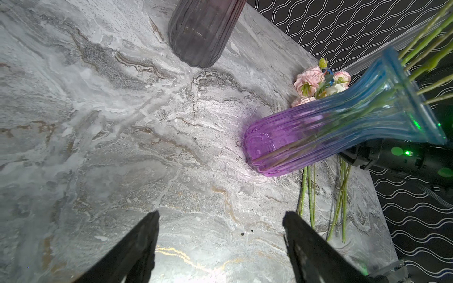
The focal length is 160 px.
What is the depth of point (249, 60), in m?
0.416
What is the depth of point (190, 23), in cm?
24.3
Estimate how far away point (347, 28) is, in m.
0.619
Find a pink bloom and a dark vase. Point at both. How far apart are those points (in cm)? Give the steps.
Pink bloom: at (310, 78), depth ≈ 47.6 cm
Dark vase: at (203, 21), depth ≈ 23.5 cm
Difference across the image ≈ 29.2 cm
Depth difference = 47.6 − 23.5 = 24.1 cm
Distance = √(difference across the image² + depth difference²) = √(29.2² + 24.1²) = 37.9 cm
